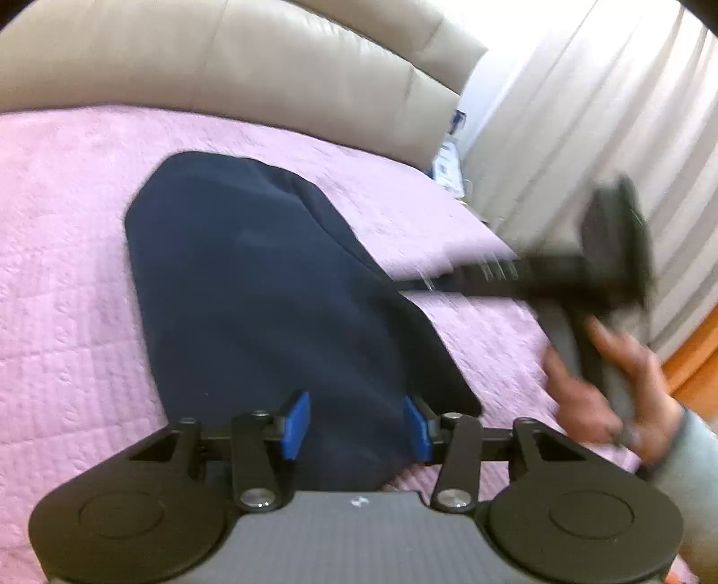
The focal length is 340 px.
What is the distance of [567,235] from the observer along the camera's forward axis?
1281 millimetres

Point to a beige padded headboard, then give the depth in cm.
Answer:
(251, 59), 58.8 cm

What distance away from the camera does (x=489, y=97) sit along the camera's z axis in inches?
56.31

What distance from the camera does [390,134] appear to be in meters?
1.008

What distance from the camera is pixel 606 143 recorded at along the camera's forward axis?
1.057m

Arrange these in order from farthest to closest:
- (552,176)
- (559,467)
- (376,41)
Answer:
(552,176), (376,41), (559,467)

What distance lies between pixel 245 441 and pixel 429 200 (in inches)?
37.09

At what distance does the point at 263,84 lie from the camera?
0.653m

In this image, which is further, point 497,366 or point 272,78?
point 272,78

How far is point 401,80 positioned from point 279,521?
1156 millimetres

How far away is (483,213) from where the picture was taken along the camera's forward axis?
5.267 ft

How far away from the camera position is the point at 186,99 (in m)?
0.569

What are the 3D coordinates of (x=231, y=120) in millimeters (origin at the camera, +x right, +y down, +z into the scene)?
(-313, -463, 673)

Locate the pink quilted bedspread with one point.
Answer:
(59,279)

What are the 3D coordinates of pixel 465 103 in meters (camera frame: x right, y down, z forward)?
(0.518, -1.034, 1.375)

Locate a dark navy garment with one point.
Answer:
(251,288)

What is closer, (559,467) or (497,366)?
(559,467)

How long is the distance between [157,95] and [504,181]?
153.0cm

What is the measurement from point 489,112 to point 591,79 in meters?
0.630

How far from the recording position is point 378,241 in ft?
1.833
